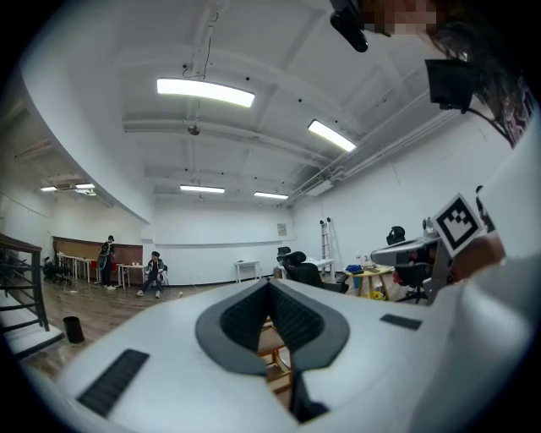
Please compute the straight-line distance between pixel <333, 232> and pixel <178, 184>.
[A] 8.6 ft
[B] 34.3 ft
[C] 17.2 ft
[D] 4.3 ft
[C]
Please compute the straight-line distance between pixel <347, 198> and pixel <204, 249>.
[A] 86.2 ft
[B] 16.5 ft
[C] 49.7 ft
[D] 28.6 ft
[B]
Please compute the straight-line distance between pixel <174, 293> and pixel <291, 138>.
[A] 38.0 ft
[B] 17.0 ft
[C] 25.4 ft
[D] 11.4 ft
[B]
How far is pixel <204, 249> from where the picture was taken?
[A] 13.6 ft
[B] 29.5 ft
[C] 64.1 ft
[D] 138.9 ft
[A]
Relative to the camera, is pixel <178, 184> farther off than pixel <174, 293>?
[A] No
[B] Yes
[B]
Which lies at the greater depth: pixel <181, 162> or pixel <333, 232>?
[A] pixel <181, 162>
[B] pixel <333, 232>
[B]
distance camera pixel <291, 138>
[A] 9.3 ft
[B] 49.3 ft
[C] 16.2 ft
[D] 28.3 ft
[A]
